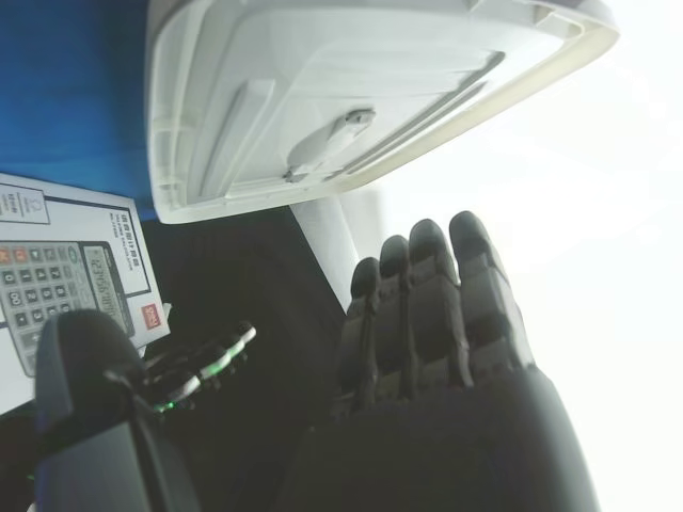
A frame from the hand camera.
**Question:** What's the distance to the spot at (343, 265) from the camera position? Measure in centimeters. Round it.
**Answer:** 51

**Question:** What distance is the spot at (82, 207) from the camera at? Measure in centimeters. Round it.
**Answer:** 24

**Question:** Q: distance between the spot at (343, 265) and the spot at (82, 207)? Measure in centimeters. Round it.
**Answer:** 33

